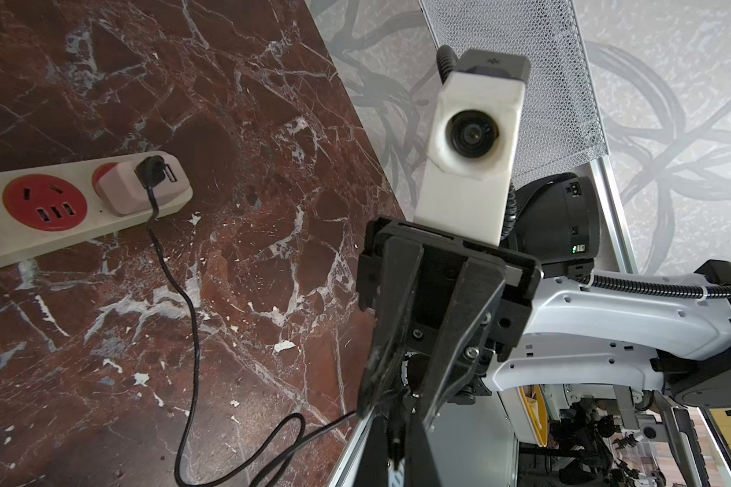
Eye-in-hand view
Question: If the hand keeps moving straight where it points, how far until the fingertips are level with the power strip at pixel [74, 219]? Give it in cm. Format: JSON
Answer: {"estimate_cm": 13.5}

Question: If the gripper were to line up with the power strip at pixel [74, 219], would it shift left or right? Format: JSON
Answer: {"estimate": "left"}

